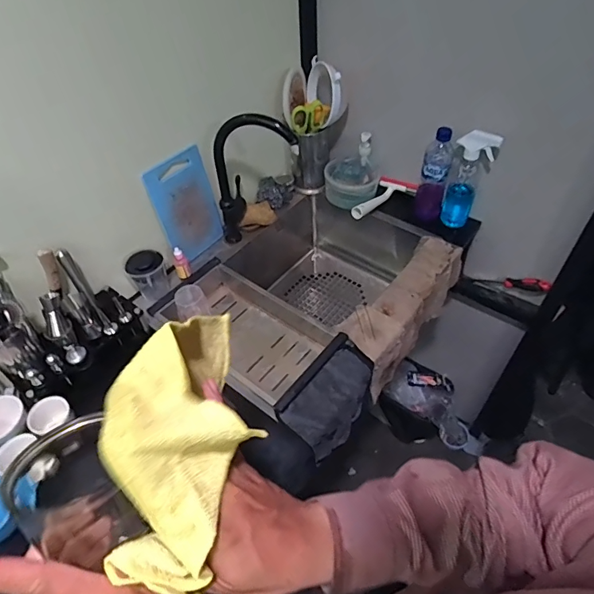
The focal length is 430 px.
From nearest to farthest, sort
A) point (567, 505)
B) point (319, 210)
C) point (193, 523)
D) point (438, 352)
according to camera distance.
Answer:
point (193, 523) → point (567, 505) → point (319, 210) → point (438, 352)

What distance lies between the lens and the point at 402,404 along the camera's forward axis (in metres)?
1.498

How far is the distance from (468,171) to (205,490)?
0.903 metres

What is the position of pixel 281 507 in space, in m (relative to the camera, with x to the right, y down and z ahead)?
(-0.011, 0.151, 0.309)

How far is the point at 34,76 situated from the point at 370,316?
0.788m

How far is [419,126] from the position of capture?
1.167m

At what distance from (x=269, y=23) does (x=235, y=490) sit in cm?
96.6

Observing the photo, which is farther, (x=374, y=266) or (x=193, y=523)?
(x=374, y=266)

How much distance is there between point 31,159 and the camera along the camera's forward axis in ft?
2.630

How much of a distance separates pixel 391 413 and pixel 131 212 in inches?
44.67

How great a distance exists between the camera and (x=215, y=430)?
0.256 m

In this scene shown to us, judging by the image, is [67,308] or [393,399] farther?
[393,399]

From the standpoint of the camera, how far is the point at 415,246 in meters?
1.056

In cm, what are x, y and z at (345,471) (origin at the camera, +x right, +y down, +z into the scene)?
(17.4, 62.7, 154.7)

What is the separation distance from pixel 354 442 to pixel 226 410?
57.09 inches

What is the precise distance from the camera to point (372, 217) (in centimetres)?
107.9

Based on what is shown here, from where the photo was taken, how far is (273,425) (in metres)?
0.737

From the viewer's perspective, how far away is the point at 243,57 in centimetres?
94.9

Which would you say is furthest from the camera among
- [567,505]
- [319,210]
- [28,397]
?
[319,210]

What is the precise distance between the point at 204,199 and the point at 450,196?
571mm

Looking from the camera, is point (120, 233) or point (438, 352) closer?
point (120, 233)

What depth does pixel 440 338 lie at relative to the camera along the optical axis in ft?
4.732

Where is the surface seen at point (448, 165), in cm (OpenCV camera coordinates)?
(33.1, -28.7, 94.1)
